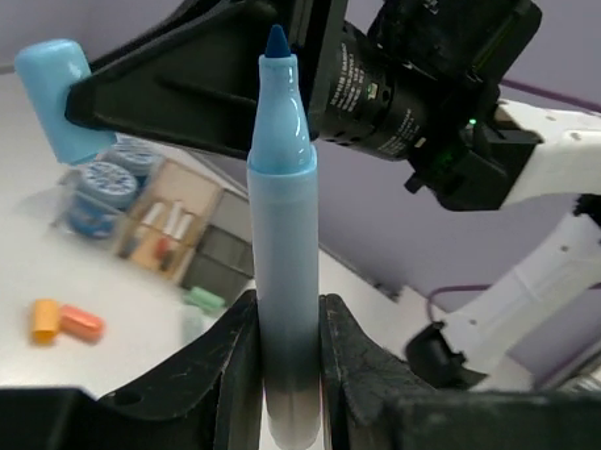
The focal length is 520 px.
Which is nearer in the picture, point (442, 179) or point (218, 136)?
point (218, 136)

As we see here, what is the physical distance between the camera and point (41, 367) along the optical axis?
1.520ft

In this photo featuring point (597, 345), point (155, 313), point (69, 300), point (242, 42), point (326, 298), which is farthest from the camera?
point (597, 345)

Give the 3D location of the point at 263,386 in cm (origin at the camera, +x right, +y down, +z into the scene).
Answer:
(-0.6, 2.8, 8.9)

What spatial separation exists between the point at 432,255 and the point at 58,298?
0.574 m

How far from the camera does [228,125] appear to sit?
21.9cm

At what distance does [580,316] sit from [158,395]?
34.16 inches

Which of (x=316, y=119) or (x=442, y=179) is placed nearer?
(x=316, y=119)

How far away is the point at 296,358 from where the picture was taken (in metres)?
0.120

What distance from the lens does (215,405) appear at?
6.9 centimetres

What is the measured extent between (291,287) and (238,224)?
64.7cm

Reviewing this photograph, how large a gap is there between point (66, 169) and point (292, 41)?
22.00 inches

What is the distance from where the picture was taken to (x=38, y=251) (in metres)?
0.560

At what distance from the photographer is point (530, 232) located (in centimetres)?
78.5

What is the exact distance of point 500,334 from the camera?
1.726 feet

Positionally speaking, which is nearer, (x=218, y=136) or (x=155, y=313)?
(x=218, y=136)

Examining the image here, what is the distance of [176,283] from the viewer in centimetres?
62.9

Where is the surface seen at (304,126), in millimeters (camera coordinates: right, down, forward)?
(1, -19, 100)

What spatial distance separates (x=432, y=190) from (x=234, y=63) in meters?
0.153

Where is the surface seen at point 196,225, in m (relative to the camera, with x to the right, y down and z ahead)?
(-0.139, 0.001, 0.695)

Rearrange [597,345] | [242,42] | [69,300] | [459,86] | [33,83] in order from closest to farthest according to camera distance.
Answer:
[33,83]
[242,42]
[459,86]
[69,300]
[597,345]

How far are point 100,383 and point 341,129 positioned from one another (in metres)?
0.360

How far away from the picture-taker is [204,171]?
0.857 metres
